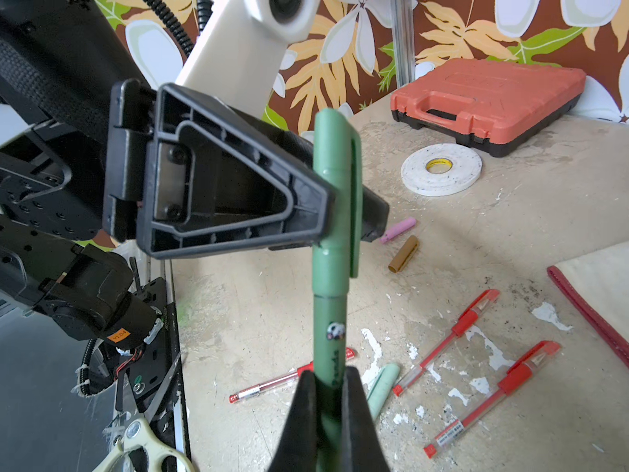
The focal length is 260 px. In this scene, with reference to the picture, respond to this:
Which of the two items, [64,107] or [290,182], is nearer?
[290,182]

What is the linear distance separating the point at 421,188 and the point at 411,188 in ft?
0.057

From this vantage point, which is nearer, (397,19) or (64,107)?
(64,107)

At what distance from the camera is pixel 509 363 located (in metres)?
0.241

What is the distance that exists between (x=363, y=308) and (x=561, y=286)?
0.202 meters

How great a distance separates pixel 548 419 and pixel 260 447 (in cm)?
25.4

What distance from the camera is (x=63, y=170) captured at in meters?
0.180

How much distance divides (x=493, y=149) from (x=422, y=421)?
374 mm

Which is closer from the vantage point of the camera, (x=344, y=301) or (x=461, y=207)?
(x=344, y=301)

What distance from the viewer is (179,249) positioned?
0.351 feet

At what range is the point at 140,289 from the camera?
1.546 feet

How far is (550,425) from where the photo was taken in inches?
8.11

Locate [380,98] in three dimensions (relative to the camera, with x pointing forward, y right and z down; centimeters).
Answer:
(74.5, 18.9, -36.6)

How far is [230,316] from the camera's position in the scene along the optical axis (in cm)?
38.4

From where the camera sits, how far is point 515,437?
0.208 meters

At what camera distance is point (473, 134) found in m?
0.425

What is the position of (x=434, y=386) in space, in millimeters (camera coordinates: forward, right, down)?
(249, 114, 133)
